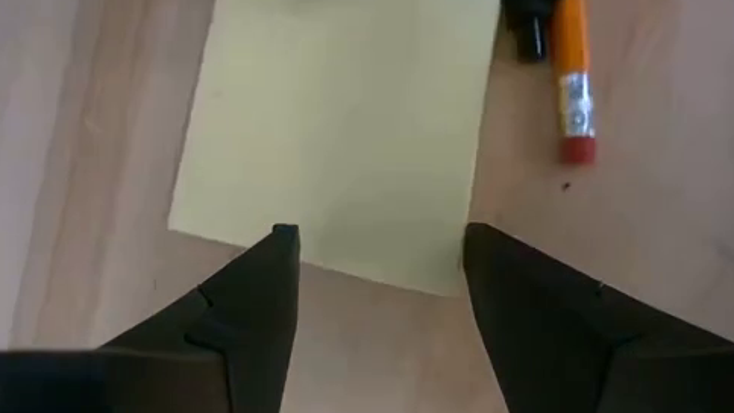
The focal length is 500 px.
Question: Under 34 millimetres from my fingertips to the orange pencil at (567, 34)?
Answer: nope

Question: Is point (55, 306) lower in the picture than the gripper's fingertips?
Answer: yep

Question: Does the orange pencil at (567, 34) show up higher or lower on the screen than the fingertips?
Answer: higher

